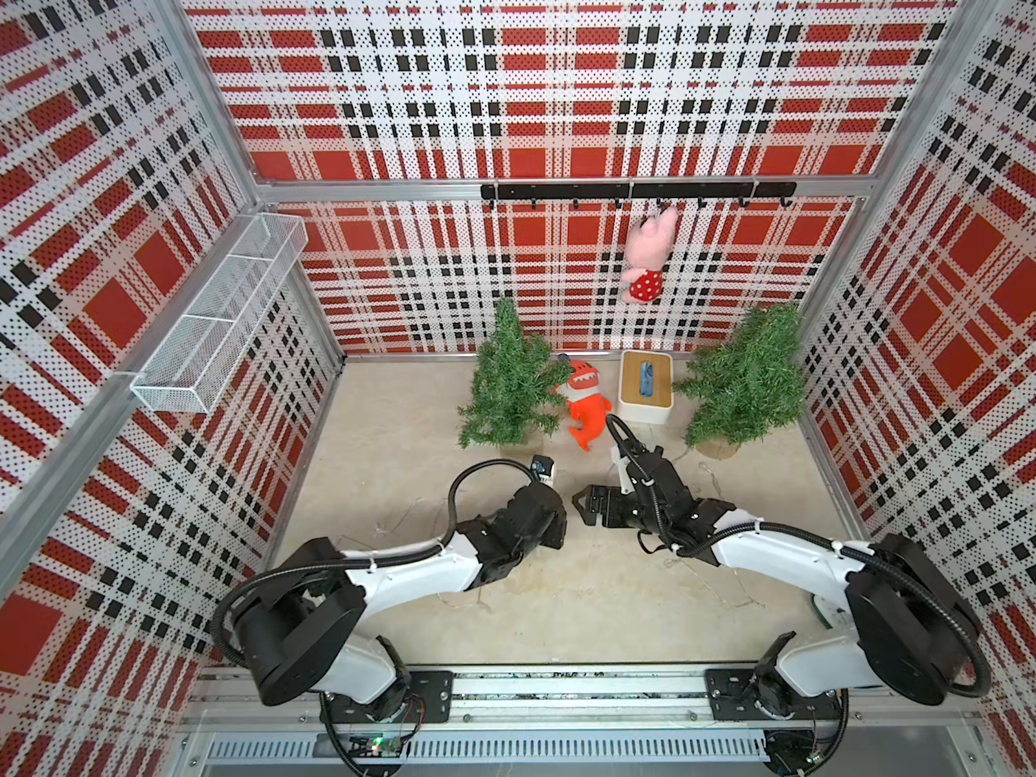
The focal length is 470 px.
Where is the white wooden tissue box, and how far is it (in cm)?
(646, 395), 108.9 cm
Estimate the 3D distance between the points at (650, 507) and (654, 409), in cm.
41.4
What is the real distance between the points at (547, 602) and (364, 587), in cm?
45.4
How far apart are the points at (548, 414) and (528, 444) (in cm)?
11.9
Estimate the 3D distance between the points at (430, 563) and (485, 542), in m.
0.12
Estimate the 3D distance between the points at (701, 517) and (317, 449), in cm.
83.2
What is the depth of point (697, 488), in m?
0.98
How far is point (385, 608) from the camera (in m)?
0.50
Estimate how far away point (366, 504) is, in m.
1.00
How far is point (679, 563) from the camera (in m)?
0.88
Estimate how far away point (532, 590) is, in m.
0.85
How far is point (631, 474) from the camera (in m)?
0.69
